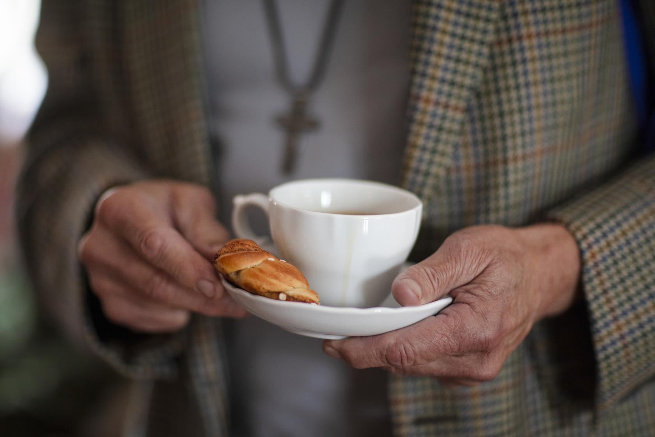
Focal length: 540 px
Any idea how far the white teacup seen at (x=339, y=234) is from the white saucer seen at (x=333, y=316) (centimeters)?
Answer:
5.8
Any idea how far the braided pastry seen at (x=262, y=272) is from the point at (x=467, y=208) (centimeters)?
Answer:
21.8
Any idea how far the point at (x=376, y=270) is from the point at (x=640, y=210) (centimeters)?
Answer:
25.0
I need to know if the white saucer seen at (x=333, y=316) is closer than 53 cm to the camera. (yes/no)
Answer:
yes
